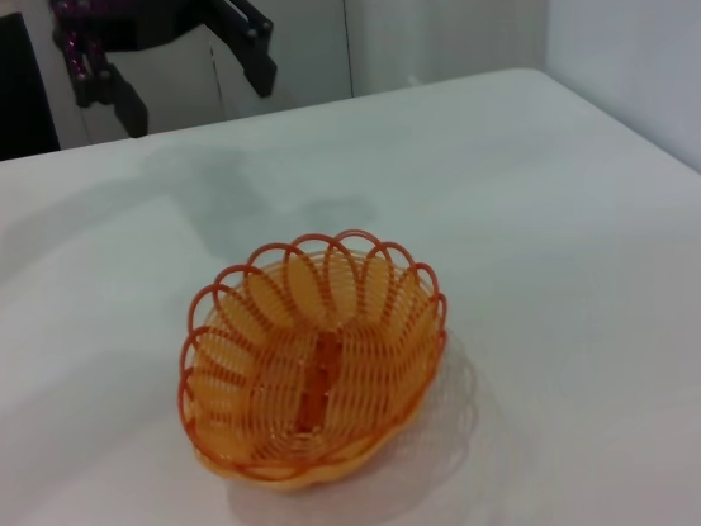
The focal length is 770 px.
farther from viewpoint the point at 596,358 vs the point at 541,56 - The point at 541,56
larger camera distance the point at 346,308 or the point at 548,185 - The point at 548,185
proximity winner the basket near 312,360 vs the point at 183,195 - The basket near 312,360
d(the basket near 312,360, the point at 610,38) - 18.7 inches
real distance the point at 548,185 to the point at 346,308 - 10.0 inches
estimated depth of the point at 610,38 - 28.8 inches
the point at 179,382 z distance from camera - 18.0 inches
